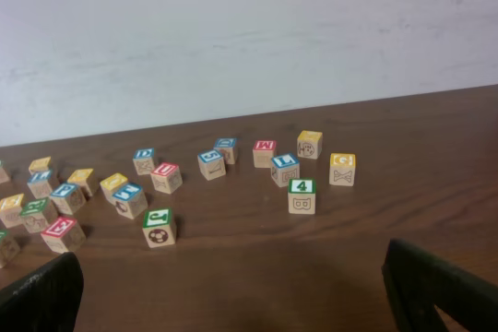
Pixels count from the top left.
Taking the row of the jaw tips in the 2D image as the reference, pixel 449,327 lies below it.
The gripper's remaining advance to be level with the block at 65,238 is 7.6 inches.
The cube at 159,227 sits 9.5 inches from the gripper's fingertips.
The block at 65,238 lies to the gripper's left.
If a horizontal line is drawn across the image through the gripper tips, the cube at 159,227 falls above it.
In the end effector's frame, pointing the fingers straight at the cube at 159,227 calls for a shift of 2.8 inches left and 4.9 inches down.
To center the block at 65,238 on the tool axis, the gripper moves 7.1 inches left and 5.6 inches down.
